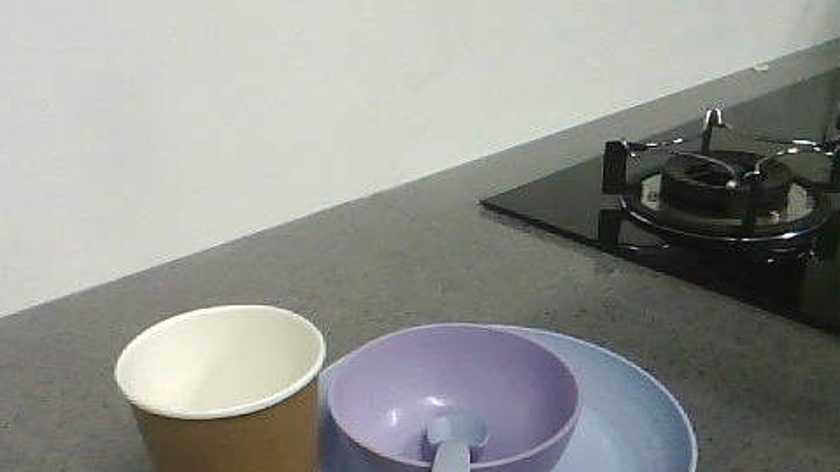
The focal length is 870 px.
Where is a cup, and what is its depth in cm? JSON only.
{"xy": [220, 383], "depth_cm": 41.1}
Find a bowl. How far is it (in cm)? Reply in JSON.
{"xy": [414, 374], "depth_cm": 51.6}
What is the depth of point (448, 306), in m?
0.669
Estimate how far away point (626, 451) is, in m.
0.489
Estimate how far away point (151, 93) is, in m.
0.703
